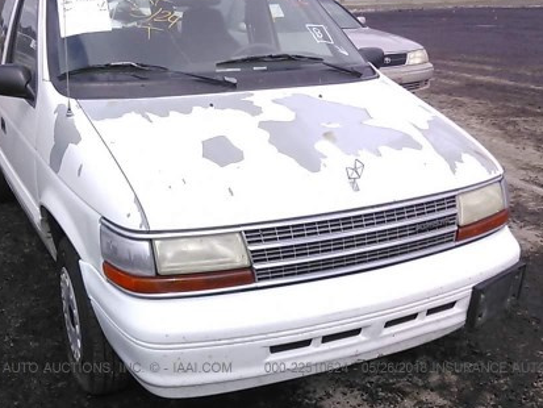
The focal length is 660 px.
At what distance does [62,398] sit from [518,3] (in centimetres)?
4895

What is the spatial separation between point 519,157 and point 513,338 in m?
4.02

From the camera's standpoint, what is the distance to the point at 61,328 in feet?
12.2

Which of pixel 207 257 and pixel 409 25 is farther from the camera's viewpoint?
pixel 409 25

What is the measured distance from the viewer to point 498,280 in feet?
9.71

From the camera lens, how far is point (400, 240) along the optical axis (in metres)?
2.76

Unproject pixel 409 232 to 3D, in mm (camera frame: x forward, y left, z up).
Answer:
(2788, -579, -119)

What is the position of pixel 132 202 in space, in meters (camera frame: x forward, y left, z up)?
(2.48, 0.53, 0.01)

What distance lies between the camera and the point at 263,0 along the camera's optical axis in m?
4.21

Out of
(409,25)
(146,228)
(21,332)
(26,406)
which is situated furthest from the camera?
(409,25)

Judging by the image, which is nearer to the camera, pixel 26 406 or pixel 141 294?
pixel 141 294

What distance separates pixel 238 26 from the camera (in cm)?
396

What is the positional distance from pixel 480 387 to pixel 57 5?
2964 millimetres

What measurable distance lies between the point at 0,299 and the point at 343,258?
8.00 ft

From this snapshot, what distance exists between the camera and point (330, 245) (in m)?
2.61

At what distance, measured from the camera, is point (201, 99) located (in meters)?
3.25

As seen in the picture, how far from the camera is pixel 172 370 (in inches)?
96.4

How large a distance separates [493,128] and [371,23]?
20.3 m

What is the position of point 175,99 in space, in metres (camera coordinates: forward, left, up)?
(3.23, 0.47, 0.51)

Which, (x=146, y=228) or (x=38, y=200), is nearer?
(x=146, y=228)

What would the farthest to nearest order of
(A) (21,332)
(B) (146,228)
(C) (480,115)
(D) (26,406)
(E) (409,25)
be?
(E) (409,25)
(C) (480,115)
(A) (21,332)
(D) (26,406)
(B) (146,228)

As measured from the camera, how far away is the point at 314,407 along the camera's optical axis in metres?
3.06

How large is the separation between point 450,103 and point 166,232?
859 centimetres
